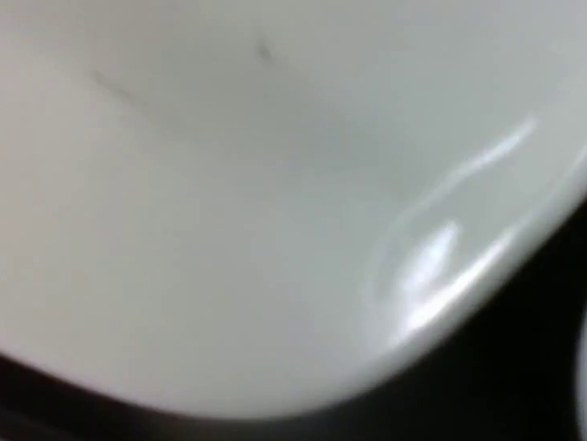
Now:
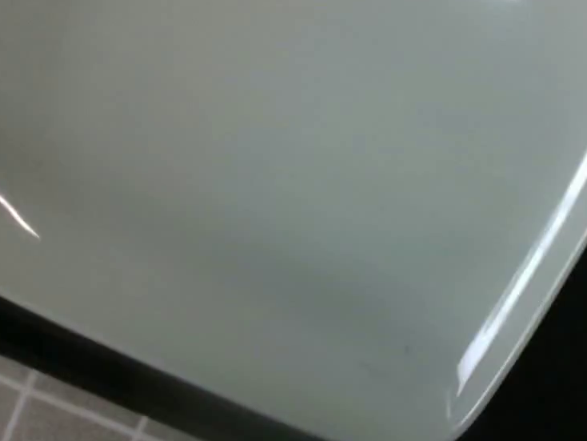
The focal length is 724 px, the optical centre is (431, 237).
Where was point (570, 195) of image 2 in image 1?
out of view
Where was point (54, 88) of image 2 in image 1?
out of view
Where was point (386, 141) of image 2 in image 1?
out of view
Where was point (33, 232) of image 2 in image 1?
out of view
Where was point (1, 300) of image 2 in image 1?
out of view
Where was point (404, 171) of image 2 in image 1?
out of view
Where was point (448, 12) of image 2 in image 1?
out of view
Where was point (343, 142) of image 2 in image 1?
out of view
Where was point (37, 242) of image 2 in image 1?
out of view
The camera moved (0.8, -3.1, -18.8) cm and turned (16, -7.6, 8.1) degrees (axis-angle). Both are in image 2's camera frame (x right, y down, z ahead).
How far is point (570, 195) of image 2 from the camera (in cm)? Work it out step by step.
Match in image 1: out of view, so can't triangulate
Depth by eye ≈ 25.6 cm
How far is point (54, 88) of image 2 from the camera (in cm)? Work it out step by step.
Match in image 1: out of view, so can't triangulate
Depth by eye ≈ 26.2 cm
